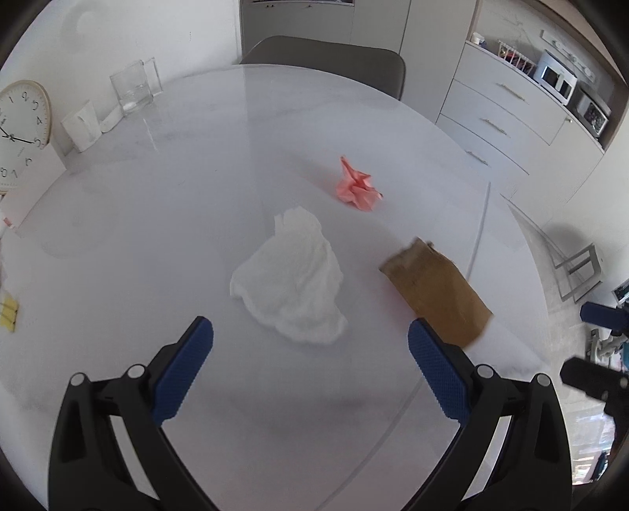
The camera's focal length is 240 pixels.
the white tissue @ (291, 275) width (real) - 0.083 m.
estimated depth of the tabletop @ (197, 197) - 0.244 m.
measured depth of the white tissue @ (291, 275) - 0.189 m.
